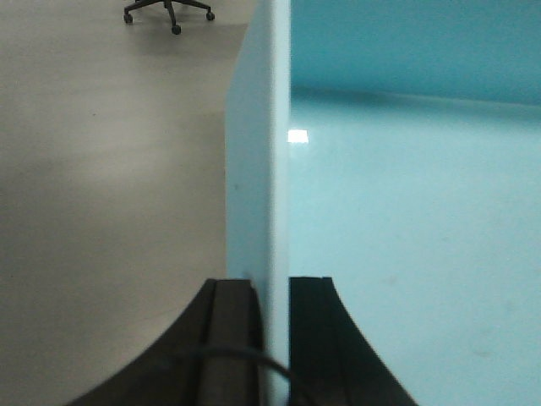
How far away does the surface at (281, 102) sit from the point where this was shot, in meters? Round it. 0.10 meters.
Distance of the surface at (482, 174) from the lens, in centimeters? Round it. Somewhere near 23 centimeters.
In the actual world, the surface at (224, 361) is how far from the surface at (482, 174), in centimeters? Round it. Estimated: 20 centimeters.
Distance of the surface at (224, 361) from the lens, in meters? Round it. 0.08 meters.
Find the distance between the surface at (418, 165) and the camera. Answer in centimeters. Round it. It's roughly 22 centimeters from the lens.
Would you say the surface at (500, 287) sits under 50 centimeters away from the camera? yes
